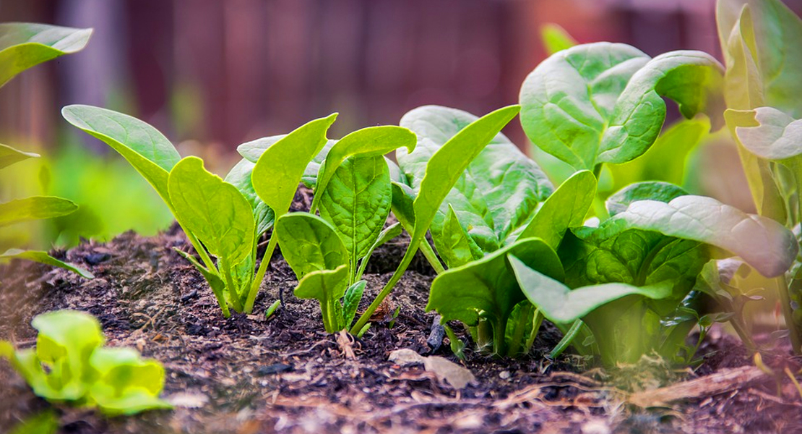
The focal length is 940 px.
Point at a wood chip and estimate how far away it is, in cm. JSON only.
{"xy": [699, 387], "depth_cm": 34.0}
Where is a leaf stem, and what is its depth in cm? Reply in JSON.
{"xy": [262, 274], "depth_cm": 37.8}
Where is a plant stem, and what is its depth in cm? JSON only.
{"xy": [387, 286], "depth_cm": 37.1}
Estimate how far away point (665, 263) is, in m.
0.362
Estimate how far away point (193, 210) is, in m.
0.353
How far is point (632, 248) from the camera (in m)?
0.359
